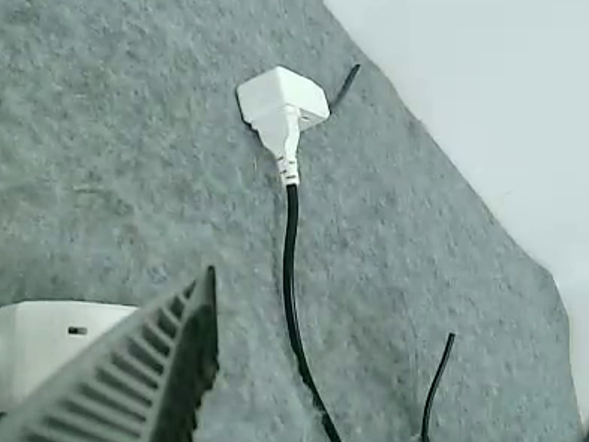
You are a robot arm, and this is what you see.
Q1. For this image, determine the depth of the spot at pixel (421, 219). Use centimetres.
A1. 51.2 cm.

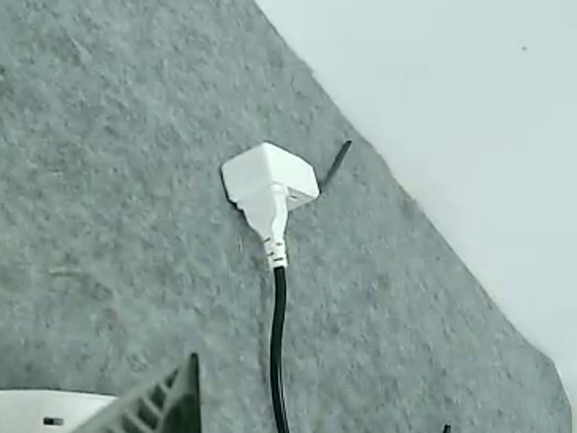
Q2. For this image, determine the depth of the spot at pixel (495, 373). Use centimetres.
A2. 60.6 cm.

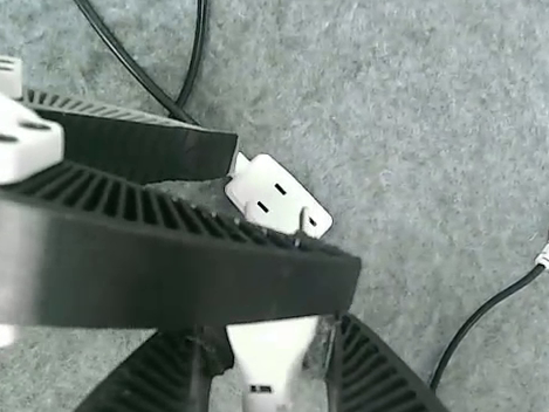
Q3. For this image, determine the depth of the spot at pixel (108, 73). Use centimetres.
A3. 25.4 cm.

